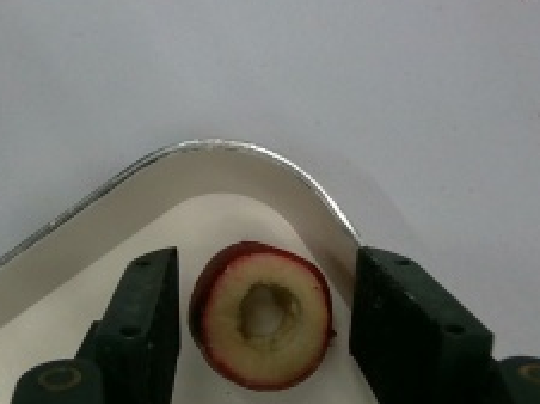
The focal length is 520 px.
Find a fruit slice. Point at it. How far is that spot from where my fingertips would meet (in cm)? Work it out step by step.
Where the fingertips would meet: pixel (261, 292), depth: about 11.2 cm
Fruit slice: pixel (261, 331), depth: about 11.0 cm
Ahead = object depth - fingertip depth = 11.0 - 11.2 = -0.2 cm
Right of the fingertips: about 0.0 cm
Down from the fingertips: about 0.8 cm
Straight-line distance = sqrt(ahead^2 + right^2 + down^2) = sqrt((-0.2)^2 + 0.0^2 + 0.8^2) = 0.8 cm
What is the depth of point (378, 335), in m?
0.087
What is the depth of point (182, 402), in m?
0.122
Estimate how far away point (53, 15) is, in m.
0.135
